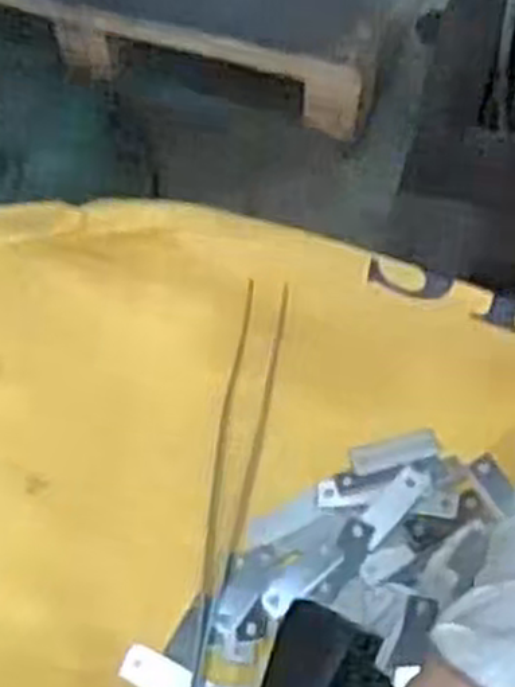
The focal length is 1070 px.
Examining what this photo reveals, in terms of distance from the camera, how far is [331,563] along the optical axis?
0.41 metres

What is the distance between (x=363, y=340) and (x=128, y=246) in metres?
0.11

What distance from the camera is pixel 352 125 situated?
4.409 feet

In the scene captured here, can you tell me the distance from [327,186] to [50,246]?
94.1cm

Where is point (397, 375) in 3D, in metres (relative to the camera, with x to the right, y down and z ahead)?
(0.058, 0.013, 0.443)

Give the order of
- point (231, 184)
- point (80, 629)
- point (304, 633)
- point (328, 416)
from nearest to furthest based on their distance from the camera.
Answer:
point (304, 633) < point (80, 629) < point (328, 416) < point (231, 184)

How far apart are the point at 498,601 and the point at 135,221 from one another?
24.0 cm

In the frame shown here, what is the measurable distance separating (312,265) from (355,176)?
91.6 centimetres

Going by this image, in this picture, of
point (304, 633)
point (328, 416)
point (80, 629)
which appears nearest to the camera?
point (304, 633)

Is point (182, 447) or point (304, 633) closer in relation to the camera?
point (304, 633)

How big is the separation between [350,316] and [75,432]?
125mm

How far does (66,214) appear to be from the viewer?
0.47 metres

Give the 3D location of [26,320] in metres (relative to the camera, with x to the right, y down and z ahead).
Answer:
(-0.095, -0.009, 0.436)

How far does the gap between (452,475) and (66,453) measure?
0.499ft

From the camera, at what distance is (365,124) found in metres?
1.34

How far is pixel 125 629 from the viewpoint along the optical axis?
39.3cm

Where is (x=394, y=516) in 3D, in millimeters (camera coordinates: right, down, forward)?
(53, 67, 413)

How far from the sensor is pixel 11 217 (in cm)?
46.2

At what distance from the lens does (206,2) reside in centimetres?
132.8

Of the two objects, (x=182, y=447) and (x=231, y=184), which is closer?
(x=182, y=447)

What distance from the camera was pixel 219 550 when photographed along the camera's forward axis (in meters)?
0.41

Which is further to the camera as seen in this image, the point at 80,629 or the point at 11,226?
the point at 11,226

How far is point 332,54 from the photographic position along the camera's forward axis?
51.47 inches
